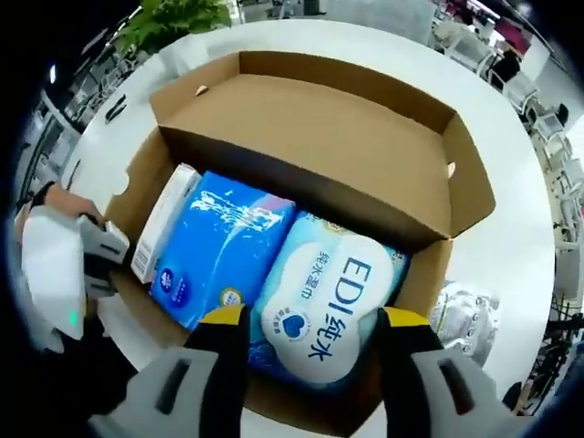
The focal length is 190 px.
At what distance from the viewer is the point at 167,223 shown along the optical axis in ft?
0.457

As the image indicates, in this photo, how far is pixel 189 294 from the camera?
0.125 meters

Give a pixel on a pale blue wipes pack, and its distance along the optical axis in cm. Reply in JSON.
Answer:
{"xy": [324, 306], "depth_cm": 11.7}

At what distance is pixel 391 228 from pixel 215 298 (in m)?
0.138

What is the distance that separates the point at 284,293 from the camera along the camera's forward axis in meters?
0.123

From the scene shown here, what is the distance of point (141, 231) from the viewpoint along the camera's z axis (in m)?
0.178

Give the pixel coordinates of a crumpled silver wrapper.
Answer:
[465, 319]

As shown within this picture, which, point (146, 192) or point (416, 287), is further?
point (146, 192)

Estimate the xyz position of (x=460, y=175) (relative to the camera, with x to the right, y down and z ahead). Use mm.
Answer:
(129, -39, 115)

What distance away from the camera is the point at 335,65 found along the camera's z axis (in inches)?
6.70

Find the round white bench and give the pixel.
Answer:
[511,246]

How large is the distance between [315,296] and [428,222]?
90 mm

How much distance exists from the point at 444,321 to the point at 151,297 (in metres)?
0.313

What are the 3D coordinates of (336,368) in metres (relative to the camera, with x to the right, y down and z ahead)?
(0.023, 0.099, 0.103)

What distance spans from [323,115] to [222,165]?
0.102m

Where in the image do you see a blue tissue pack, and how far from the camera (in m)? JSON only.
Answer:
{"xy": [219, 255], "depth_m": 0.133}

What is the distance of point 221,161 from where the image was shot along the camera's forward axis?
154 millimetres

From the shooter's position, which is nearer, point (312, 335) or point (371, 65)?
point (312, 335)

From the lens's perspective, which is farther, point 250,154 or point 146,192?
point 146,192

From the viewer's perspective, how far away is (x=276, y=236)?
0.139 metres

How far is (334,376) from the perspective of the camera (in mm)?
101

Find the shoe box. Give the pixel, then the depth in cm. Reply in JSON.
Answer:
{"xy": [301, 146], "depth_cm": 12.9}
